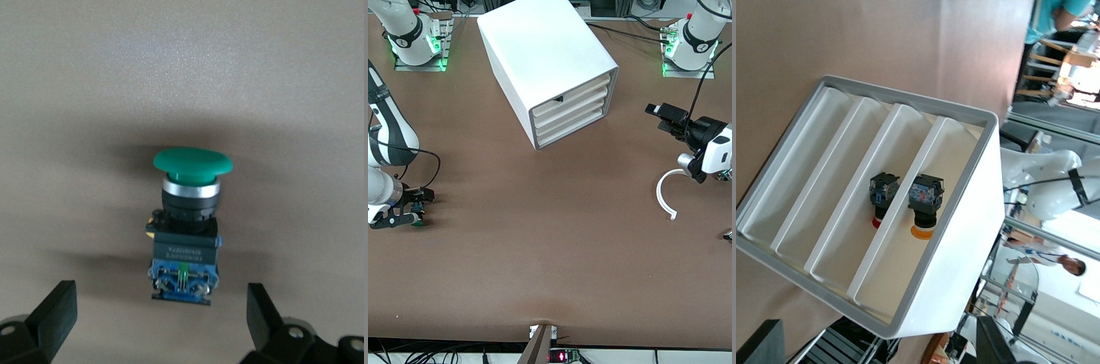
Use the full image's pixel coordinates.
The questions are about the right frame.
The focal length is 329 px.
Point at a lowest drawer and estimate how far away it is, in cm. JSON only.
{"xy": [785, 175], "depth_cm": 48.7}
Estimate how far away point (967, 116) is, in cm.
40.8
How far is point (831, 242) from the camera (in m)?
0.411
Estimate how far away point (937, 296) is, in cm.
41.7
